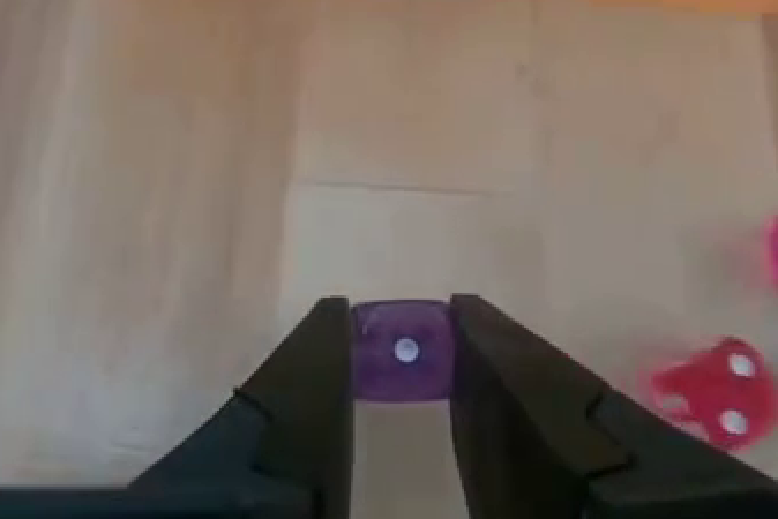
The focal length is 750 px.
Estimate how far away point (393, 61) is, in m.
0.14
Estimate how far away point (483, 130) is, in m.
0.14
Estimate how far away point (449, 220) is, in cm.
13.0
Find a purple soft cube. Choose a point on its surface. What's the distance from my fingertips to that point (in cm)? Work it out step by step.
Where the fingertips would meet: at (404, 316), depth ≈ 11.0 cm
Purple soft cube: at (405, 331), depth ≈ 10.2 cm
Ahead = object depth − fingertip depth = 10.2 − 11.0 = -0.8 cm
Right of the fingertips ≈ 0.0 cm
Down from the fingertips ≈ 0.1 cm
Total distance = √(ahead² + right² + down²) = √((-0.8)² + 0.0² + 0.1²) = 0.8 cm
